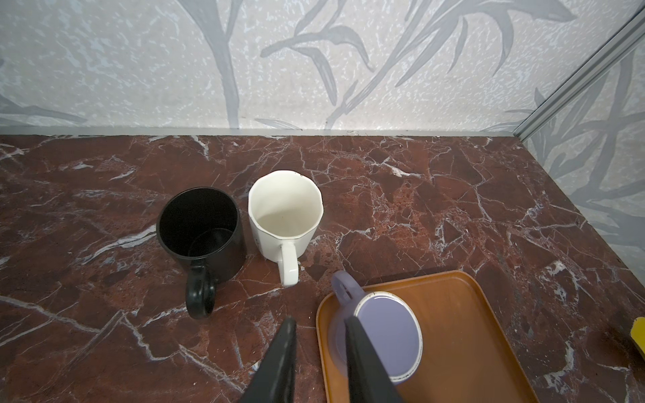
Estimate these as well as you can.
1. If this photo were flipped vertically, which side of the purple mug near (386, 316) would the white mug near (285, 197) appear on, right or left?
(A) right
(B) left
B
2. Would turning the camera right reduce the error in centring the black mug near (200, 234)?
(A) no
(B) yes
A
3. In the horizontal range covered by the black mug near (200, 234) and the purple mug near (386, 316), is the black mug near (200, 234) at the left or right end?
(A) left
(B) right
A
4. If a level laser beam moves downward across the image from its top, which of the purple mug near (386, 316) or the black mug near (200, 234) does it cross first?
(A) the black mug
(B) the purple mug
A
